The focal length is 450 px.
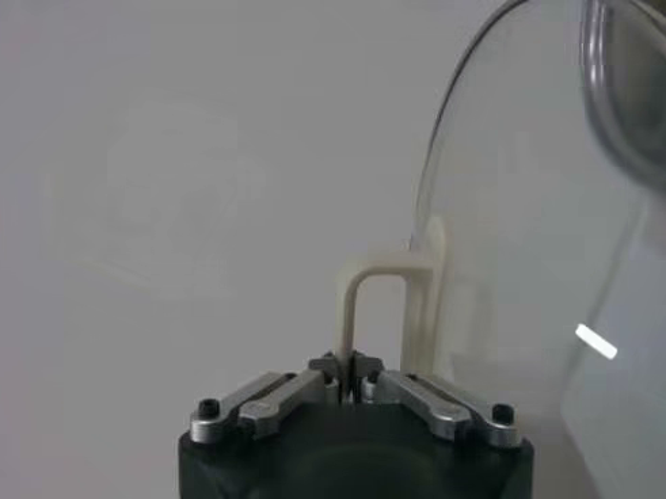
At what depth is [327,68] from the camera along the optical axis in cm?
51.8

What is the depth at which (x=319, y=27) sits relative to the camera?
0.510 meters

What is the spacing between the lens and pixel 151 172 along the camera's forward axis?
54.6 cm

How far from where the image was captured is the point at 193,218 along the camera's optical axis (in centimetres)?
56.7

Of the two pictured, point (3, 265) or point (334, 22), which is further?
point (3, 265)

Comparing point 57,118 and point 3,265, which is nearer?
point 57,118

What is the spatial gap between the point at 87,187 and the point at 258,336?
29.1 cm

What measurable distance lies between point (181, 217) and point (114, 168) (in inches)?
3.88

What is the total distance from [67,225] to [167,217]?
13.7 cm

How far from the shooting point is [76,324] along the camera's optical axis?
60.4cm

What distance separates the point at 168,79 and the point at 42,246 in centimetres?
28.0

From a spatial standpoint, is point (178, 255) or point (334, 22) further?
point (178, 255)

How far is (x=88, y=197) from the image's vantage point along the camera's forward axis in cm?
56.0

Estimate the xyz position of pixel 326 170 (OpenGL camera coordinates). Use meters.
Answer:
(-0.009, 0.095, -0.539)

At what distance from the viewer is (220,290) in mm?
597

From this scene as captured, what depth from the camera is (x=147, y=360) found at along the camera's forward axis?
24.35 inches

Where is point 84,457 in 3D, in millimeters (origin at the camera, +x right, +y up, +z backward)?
(-365, -305, -642)

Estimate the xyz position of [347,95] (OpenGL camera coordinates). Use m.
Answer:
(0.017, 0.179, -0.522)

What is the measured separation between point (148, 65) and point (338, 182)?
0.265 m

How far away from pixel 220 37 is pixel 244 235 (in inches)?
9.30

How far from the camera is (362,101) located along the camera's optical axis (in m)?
0.522
